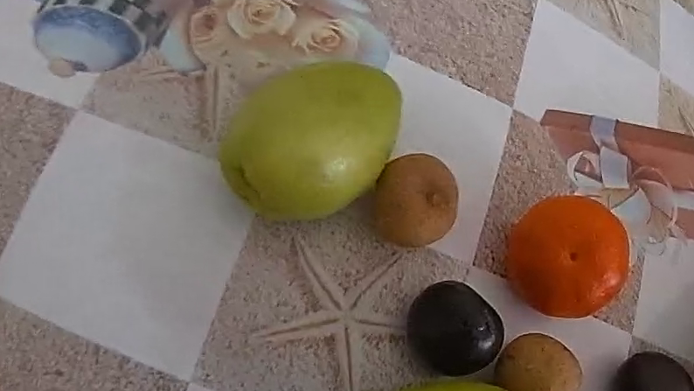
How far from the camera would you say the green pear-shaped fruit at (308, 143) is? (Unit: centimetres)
12.4
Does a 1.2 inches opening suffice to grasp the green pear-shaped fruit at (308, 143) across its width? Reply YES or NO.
NO
